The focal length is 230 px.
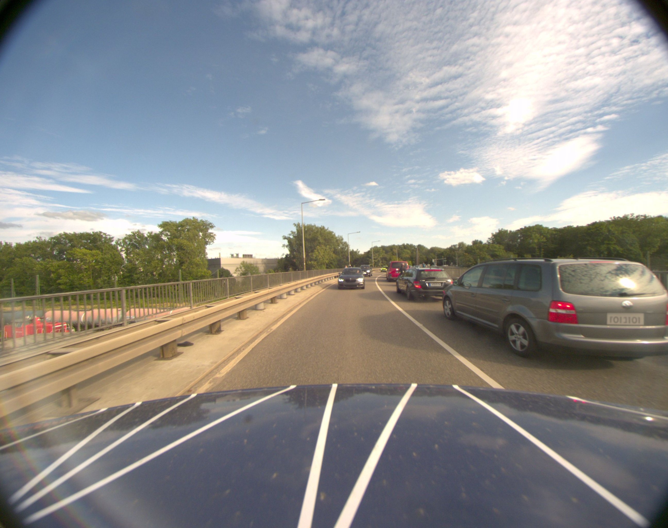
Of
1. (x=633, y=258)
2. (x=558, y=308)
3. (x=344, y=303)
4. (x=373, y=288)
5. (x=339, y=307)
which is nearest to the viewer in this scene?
(x=558, y=308)

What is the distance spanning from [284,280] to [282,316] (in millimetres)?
11534

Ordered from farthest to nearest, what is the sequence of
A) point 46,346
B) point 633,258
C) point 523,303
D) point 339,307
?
point 633,258 > point 339,307 > point 46,346 > point 523,303

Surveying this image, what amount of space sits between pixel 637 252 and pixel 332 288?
112 metres

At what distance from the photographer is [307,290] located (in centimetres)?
1507

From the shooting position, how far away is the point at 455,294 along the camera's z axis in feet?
19.3

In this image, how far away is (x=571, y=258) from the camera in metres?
70.6

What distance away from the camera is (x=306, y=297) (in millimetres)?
11872

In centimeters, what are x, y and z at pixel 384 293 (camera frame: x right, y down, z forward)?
(284, 157, 1368)

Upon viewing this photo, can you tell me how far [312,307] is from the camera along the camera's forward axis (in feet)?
30.5

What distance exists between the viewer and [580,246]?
79896mm

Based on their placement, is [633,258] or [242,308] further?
[633,258]

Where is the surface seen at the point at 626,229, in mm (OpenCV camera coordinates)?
(96192, -12214, 77559)

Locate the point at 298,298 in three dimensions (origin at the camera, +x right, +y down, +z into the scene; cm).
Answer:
(-180, 154, 1137)

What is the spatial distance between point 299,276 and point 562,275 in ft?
67.1

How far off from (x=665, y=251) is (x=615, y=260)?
10.2 m

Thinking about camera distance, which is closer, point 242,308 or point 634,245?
point 242,308

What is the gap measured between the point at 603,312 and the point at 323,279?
16.7 m

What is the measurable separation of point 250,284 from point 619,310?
13.1 meters

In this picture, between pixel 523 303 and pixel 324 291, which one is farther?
pixel 324 291

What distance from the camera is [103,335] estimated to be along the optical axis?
5270mm

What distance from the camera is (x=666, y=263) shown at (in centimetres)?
6667

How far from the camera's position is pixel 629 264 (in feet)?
243
